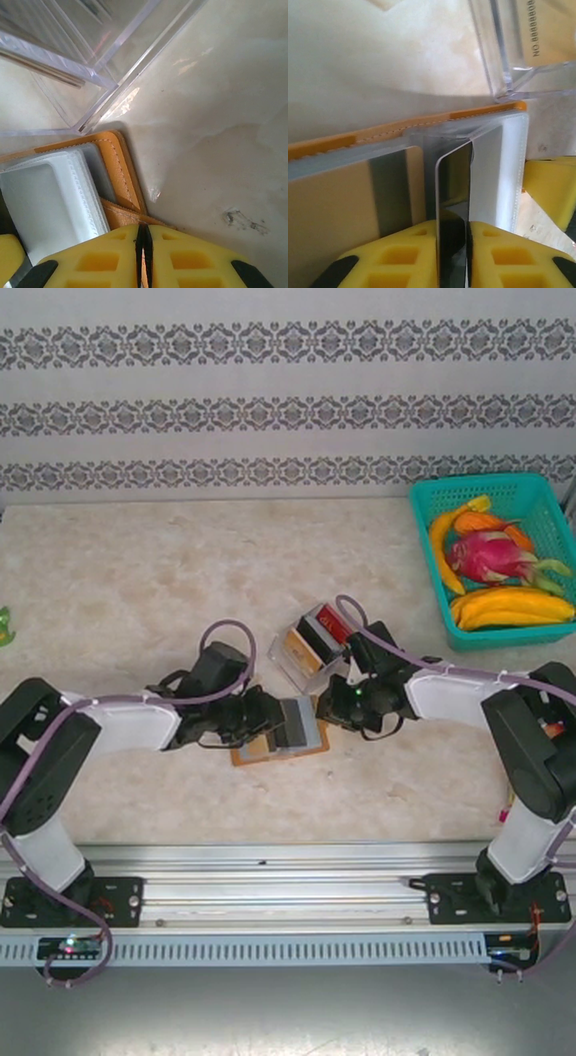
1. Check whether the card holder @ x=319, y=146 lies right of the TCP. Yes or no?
no
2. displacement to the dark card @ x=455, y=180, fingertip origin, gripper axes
left by 0.0 inches; up by 1.1 inches; back by 0.1 inches
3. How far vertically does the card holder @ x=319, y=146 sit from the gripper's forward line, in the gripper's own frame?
up by 1.6 inches
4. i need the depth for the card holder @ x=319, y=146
2.7 inches
